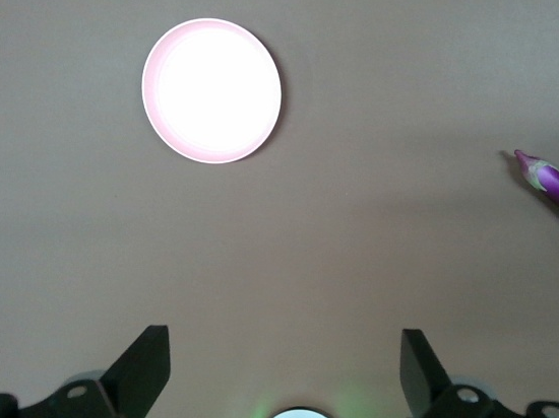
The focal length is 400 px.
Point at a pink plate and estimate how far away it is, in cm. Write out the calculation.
Position in the image: (210, 79)
Endpoints: (211, 19), (211, 162)
Size in pixels = 162 - 19 = 143 px
Real size ≈ 19.6 cm
Depth = focal length · real size / size in pixels = 400 · 19.6 / 143 = 54.8 cm
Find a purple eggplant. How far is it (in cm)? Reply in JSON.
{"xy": [543, 176], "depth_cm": 55.6}
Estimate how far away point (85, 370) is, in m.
0.718
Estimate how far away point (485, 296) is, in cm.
64.8
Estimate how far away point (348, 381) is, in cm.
70.2
